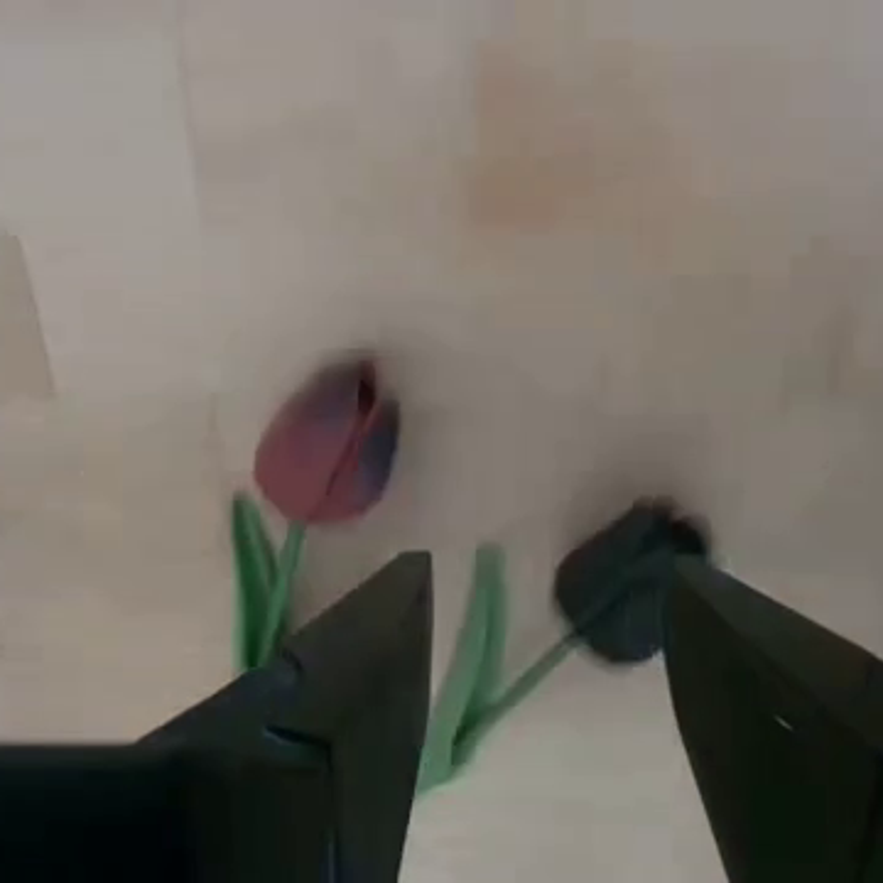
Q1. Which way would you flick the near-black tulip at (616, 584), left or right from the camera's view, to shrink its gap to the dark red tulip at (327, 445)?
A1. left

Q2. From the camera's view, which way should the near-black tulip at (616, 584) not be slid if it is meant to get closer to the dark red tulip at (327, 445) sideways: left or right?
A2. right

